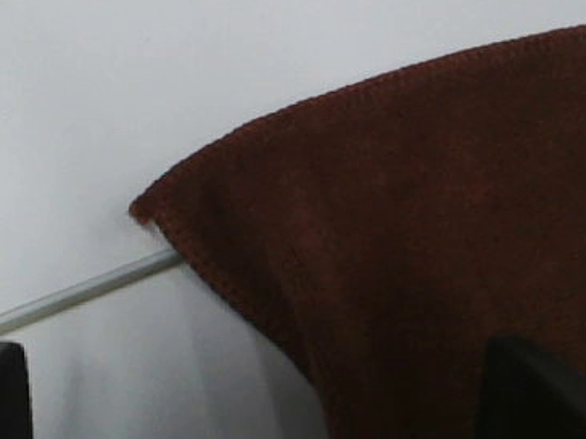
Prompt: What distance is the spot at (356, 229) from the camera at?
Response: roughly 17.8 centimeters

